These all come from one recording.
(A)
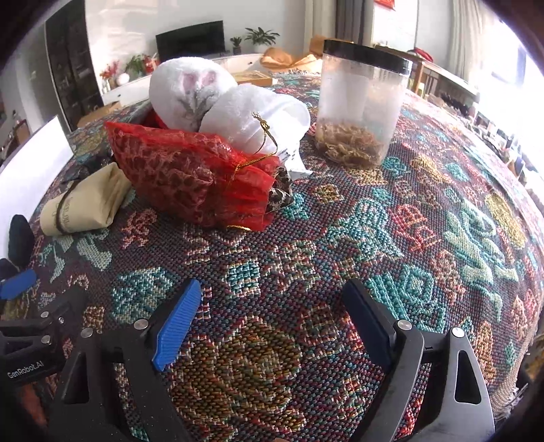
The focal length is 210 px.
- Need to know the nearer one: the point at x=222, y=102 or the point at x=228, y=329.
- The point at x=228, y=329.
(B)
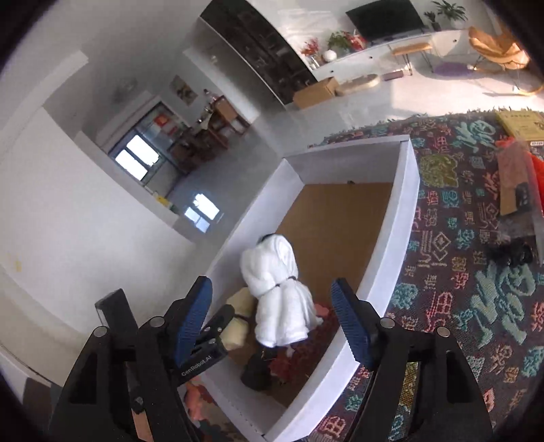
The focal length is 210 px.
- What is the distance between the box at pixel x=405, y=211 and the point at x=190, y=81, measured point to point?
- Approx. 476.0 centimeters.
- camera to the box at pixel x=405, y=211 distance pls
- Approx. 24.3 centimeters.
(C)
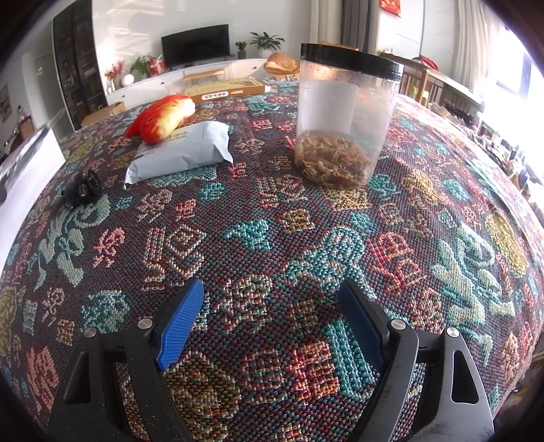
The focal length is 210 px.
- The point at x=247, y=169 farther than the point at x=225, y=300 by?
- Approx. 8.0 centimeters.
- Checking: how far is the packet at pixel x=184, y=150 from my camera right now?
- Approx. 18.4 centimeters.
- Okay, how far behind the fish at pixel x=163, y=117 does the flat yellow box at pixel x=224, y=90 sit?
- Approx. 16.4 centimeters.
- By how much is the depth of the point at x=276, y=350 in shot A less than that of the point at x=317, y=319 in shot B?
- 17.5 centimeters.
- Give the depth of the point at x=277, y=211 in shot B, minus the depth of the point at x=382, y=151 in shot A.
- 31.3 centimeters.
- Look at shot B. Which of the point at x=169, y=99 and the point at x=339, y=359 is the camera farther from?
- The point at x=169, y=99.
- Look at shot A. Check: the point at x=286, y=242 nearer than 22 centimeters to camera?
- Yes.
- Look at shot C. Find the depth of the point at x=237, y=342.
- Approx. 9.8 centimeters.
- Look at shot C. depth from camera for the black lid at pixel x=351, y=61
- Approx. 9.6 centimeters.
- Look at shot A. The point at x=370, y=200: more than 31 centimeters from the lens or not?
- No.
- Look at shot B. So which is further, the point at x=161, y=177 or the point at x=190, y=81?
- The point at x=161, y=177.
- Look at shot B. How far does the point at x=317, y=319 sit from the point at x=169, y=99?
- Approx. 555.2 centimeters.
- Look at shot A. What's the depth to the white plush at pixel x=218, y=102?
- Approx. 13.0 centimeters.
